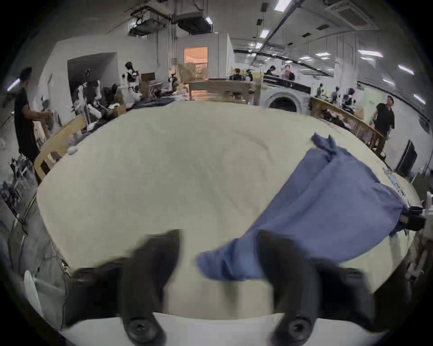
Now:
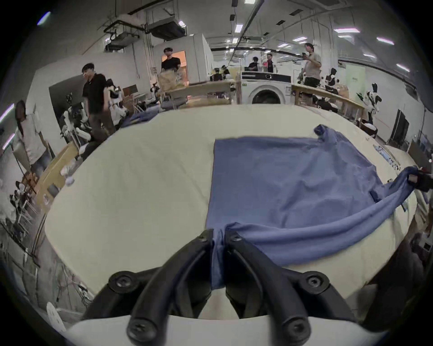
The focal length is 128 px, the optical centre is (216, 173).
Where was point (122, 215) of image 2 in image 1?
[120, 192]
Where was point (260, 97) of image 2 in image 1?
[277, 104]
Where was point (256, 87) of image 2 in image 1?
[275, 93]
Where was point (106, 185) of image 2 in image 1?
[108, 159]
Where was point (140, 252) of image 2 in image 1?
[132, 236]
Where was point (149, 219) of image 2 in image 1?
[149, 201]
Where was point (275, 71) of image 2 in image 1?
[295, 81]
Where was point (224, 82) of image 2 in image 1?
[243, 83]
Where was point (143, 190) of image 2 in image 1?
[148, 170]
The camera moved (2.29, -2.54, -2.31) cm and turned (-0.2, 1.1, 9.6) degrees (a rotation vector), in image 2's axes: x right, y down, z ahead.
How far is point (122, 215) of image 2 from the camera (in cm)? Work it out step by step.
In image 1: (120, 192)
Lens distortion: too large to triangulate
Depth ≈ 23.4 cm
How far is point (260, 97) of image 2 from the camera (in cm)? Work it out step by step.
In image 1: (277, 104)
Lens distortion: too large to triangulate
Depth ≈ 123.3 cm
